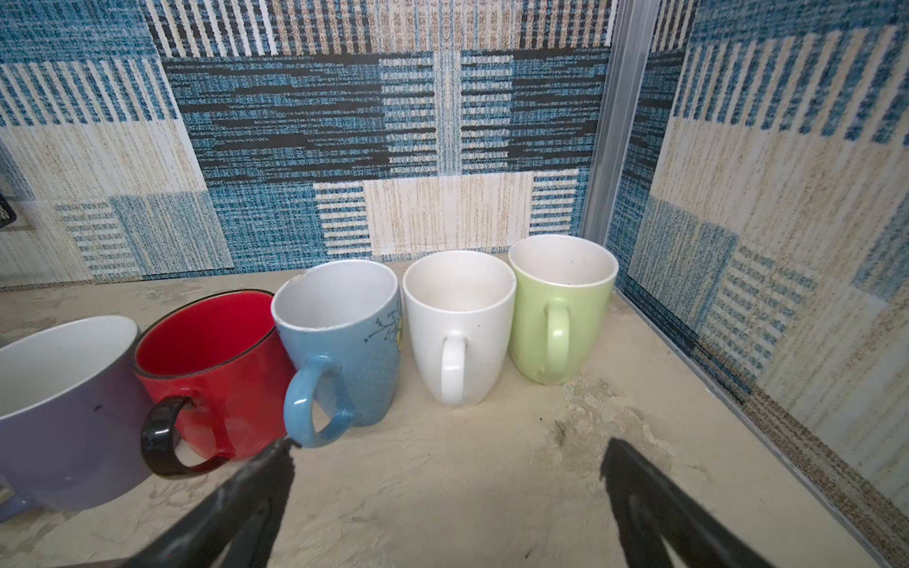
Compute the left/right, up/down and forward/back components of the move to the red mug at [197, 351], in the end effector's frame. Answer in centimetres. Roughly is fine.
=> left by 19 centimeters; down by 7 centimeters; forward by 13 centimeters
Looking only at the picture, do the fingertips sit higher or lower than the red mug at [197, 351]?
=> lower
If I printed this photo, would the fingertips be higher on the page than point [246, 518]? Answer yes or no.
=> yes
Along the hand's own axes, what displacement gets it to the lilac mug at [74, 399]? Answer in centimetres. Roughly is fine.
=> left by 21 centimeters; down by 5 centimeters; forward by 7 centimeters
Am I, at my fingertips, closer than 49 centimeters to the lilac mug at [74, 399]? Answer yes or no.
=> yes
